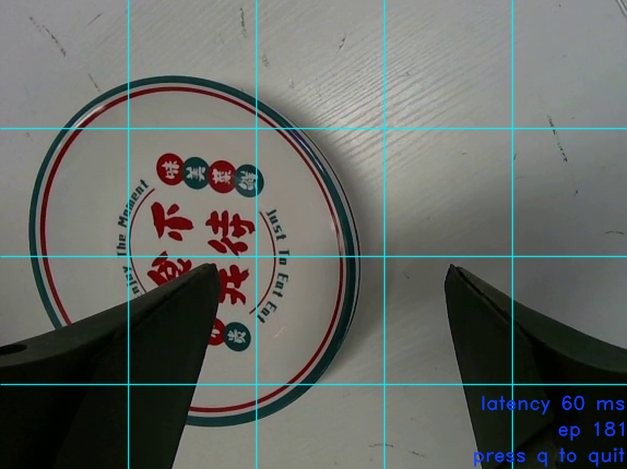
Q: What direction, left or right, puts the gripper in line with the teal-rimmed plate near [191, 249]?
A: left
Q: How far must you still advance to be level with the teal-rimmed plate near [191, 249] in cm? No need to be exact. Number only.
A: 7
